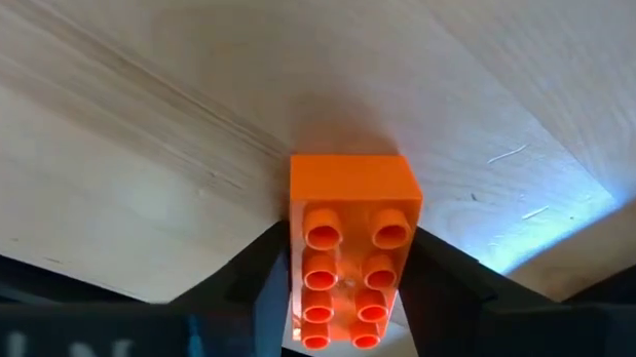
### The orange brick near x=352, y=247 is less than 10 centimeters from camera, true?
Yep

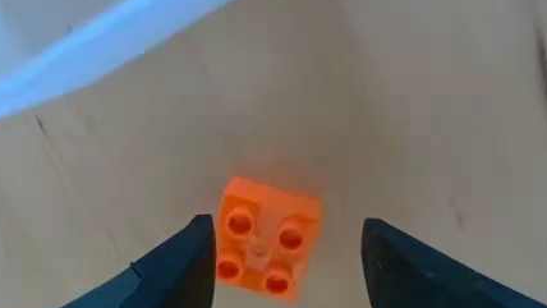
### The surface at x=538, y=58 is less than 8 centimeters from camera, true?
Nope

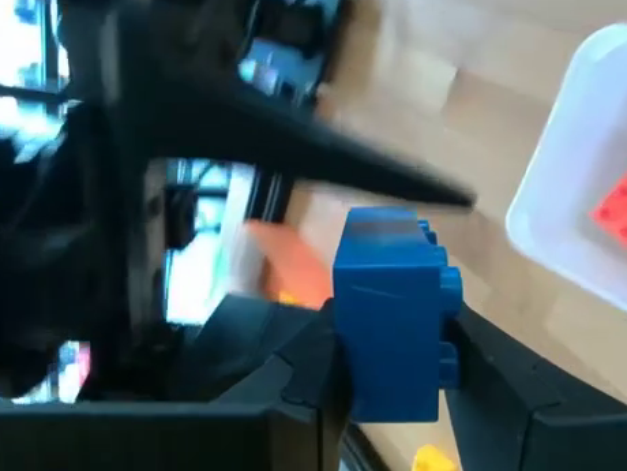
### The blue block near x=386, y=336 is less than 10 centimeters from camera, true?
Yep

